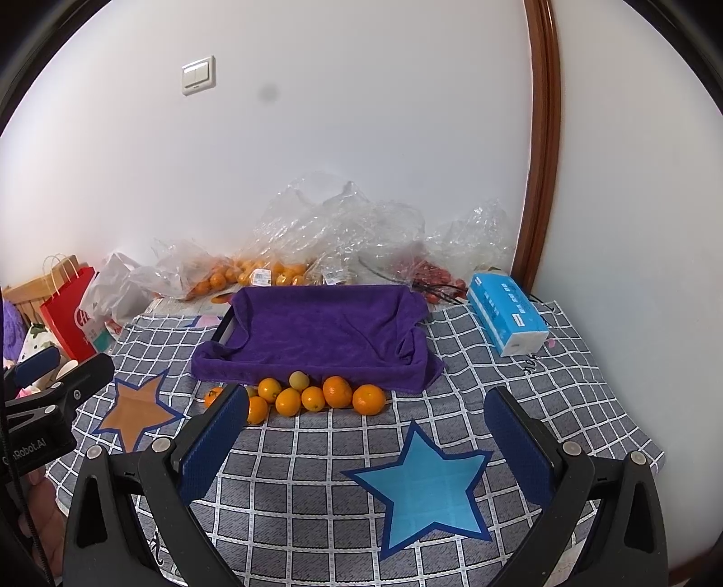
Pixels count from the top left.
Prompt: Not the length, the width: how wide is the orange located at [367, 400] in meters?
Response: Around 0.040 m

Prompt: How far does the camera sit from the purple towel located at [357, 333] in meters?
Response: Around 0.445 m

